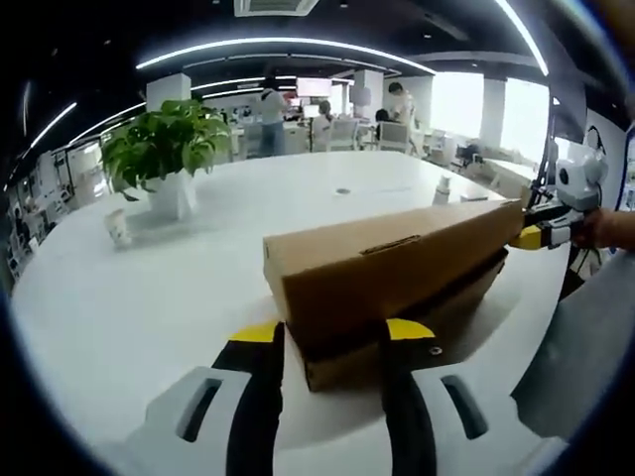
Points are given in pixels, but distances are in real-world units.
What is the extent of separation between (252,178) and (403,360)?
2.450ft

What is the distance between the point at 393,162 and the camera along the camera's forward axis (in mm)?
971

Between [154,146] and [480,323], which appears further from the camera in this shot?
[154,146]

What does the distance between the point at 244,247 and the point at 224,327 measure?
17.1 centimetres

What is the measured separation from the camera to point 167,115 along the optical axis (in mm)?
291

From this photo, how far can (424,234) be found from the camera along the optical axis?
108mm

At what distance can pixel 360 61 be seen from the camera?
4.43 metres

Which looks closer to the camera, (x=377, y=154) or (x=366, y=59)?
(x=377, y=154)

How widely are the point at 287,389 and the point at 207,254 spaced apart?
0.28 m

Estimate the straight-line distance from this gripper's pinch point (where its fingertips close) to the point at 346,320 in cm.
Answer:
2.7

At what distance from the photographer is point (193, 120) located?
1.249 ft

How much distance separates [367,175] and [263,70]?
20.062ft

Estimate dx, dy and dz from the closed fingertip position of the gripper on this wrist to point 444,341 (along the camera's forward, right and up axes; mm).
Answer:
(78, 148, -86)

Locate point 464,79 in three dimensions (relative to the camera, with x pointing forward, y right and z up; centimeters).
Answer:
(337.8, 347.9, 379.9)

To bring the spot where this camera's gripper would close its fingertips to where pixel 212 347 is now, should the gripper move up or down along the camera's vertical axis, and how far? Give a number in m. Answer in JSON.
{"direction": "down", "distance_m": 0.087}

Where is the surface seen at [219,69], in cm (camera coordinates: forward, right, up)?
(381.1, -283.2, 426.8)

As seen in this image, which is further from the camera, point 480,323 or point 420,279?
point 480,323

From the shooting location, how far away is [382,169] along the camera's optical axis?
0.83 m

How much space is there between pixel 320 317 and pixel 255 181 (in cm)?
65.6

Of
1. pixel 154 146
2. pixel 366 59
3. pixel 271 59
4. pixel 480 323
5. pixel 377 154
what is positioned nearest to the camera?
pixel 480 323

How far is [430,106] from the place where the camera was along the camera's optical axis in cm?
452.1

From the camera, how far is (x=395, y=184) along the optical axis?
66.7 centimetres

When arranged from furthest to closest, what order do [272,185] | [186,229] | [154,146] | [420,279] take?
[272,185]
[186,229]
[154,146]
[420,279]

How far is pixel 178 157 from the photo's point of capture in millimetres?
364

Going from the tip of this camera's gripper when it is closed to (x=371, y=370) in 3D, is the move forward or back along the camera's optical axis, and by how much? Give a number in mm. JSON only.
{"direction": "forward", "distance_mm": 59}

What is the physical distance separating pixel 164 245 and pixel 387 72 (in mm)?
7095

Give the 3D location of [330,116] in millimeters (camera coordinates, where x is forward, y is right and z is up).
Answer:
(2642, 61, 1598)
